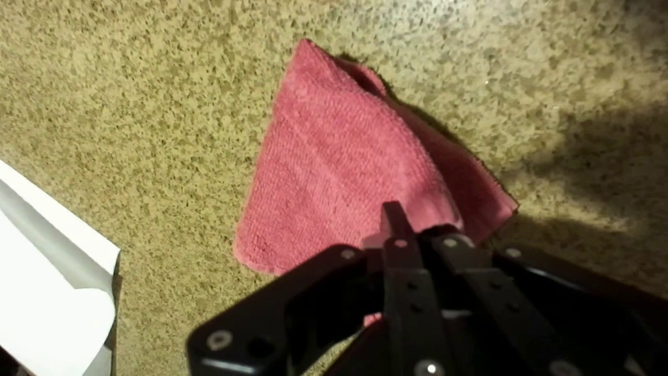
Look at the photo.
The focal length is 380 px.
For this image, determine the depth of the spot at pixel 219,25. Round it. I'd estimate 25 cm.
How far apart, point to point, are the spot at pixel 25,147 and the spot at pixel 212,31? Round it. Straight line: 30 cm.
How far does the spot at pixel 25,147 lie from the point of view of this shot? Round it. I'd say 41 cm.
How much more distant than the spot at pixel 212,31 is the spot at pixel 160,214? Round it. Roughly 9 cm farther from the camera.
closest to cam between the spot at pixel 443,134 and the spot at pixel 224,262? I'd say the spot at pixel 443,134.
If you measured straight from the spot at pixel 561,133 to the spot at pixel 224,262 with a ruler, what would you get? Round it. Around 27 cm, point to point.
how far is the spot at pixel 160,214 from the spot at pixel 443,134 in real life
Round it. About 26 cm, straight-line.
